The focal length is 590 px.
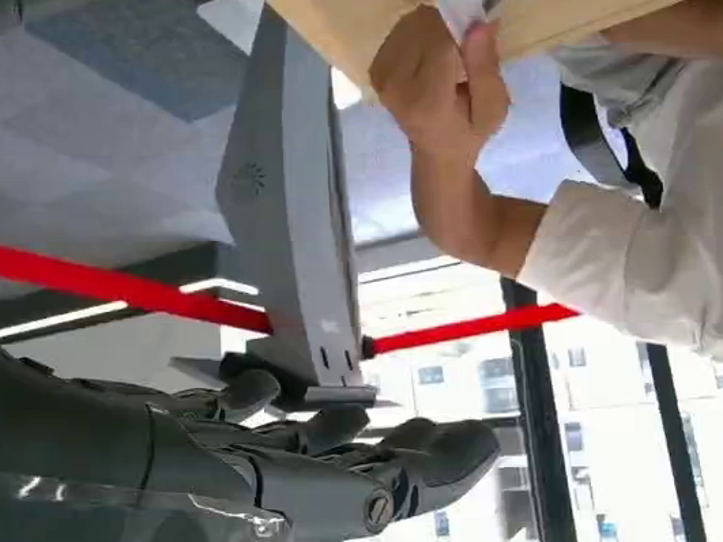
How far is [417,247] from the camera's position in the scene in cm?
292.7

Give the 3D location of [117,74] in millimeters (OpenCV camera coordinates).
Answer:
(-641, -517, 1531)

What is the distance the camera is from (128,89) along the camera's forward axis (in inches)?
62.73

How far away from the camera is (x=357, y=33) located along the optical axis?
46.8 cm

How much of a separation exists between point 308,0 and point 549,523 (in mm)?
2634

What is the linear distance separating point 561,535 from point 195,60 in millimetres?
2360

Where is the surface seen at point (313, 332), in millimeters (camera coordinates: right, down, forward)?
(-90, 117, 1103)

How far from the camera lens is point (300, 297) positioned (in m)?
1.104

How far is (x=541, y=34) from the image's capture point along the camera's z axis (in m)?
0.489

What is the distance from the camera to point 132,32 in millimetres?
1409

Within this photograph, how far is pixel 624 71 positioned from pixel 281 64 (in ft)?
2.275

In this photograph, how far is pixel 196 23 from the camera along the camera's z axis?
1417 mm

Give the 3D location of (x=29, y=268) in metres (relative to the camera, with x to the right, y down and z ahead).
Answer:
(-0.433, -0.003, 0.749)

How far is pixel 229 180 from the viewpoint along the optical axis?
4.048 feet

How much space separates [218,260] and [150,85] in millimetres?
1211

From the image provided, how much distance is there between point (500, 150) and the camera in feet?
7.329
